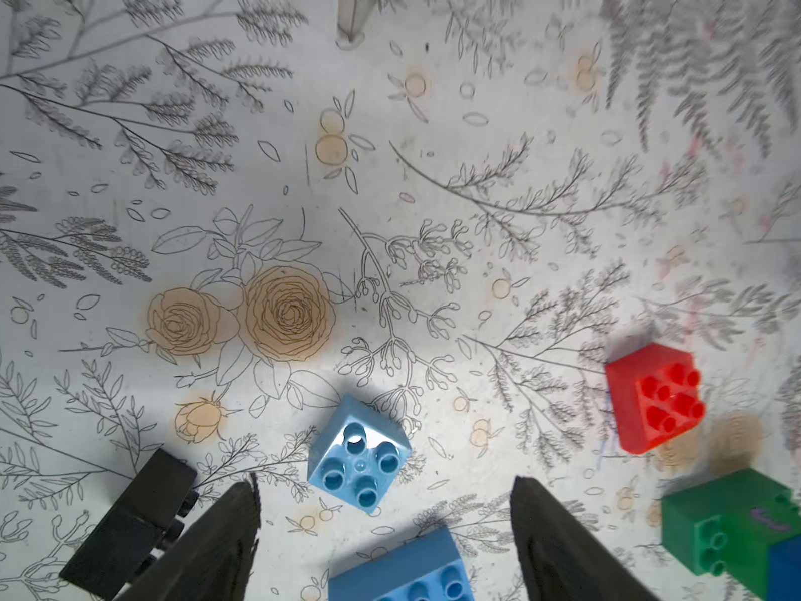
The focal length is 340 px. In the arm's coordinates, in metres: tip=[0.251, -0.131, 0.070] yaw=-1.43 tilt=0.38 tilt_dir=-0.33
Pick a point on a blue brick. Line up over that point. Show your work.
Blue brick: pixel (361, 447)
Spot straight below the gripper: (360, 423)
Gap right in the image ≈ 0.000 m
Gap up in the image ≈ -0.009 m
Image right, in the arm's axes = (cos(yaw), sin(yaw)) = (cos(-1.43), sin(-1.43)) = (0.140, -0.990)
Image up, in the arm's axes = (-sin(yaw), cos(yaw)) = (0.990, 0.140)
Move = gap right × image right + gap up × image up = 0.000 × (0.140, -0.990) + (-0.009) × (0.990, 0.140) = (-0.009, -0.001) m
Target = tip + move = (0.251, -0.131) + (-0.009, -0.001) = (0.242, -0.132) m
Distance to move = √((-0.009)² + (-0.001)²) = 0.009 m
Already lined up (within 0.02 m)? 0.009 < 0.02, so yes
